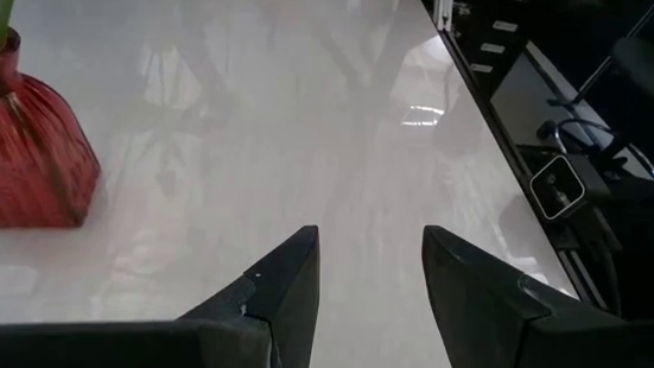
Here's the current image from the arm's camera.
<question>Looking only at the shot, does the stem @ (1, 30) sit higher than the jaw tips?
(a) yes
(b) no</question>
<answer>(a) yes</answer>
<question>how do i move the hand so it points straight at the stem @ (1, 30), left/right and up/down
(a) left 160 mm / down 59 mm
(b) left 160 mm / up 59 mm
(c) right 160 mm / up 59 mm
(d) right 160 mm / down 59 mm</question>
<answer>(b) left 160 mm / up 59 mm</answer>
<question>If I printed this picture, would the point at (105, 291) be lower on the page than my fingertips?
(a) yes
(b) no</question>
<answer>(a) yes</answer>
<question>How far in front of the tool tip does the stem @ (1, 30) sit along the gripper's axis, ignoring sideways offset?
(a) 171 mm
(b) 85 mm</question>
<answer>(b) 85 mm</answer>
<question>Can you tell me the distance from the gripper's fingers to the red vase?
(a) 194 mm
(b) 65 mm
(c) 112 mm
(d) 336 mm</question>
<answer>(a) 194 mm</answer>
